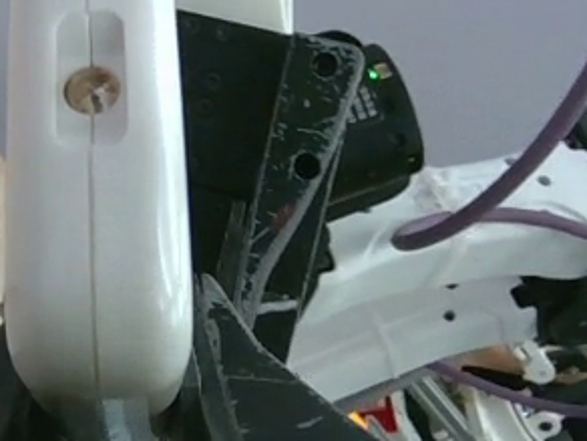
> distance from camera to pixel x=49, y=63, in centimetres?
The depth is 8.3 centimetres.
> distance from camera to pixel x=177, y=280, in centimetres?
The depth is 8.5 centimetres.
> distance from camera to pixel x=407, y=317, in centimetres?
The depth is 54.1 centimetres.
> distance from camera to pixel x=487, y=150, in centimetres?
The depth is 84.0 centimetres.
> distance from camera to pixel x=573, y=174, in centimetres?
The depth is 49.0 centimetres.
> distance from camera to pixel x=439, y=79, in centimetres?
The depth is 80.6 centimetres.
